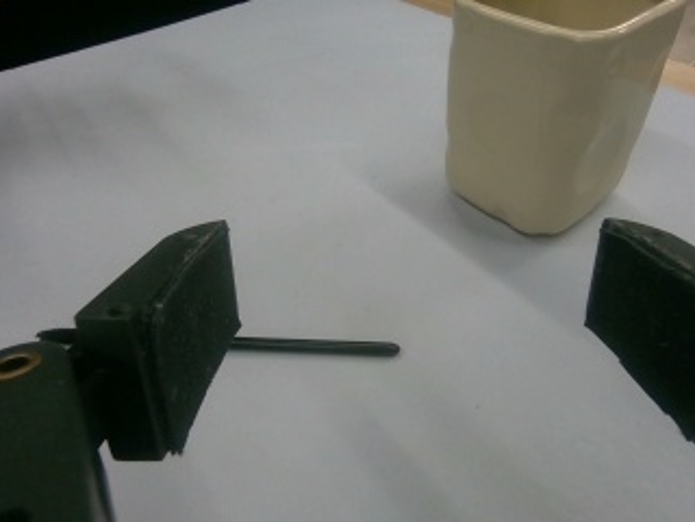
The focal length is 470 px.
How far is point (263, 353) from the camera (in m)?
0.211
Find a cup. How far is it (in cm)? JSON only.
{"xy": [557, 59], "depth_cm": 18.5}
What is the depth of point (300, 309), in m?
0.228
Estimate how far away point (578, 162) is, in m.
0.216
